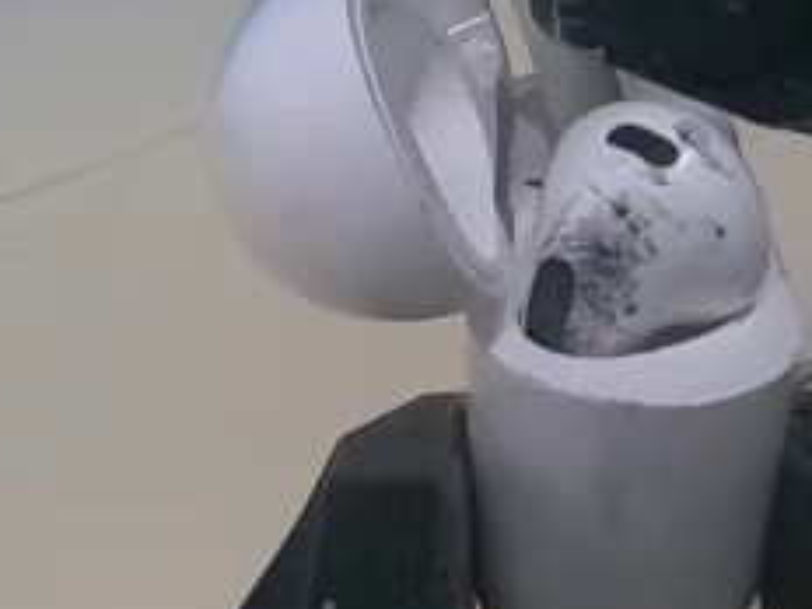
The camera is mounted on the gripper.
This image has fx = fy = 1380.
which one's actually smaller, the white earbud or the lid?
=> The white earbud
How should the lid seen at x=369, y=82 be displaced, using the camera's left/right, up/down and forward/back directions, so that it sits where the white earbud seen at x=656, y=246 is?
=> Right by 1.6 cm / down by 1.0 cm / back by 0.4 cm
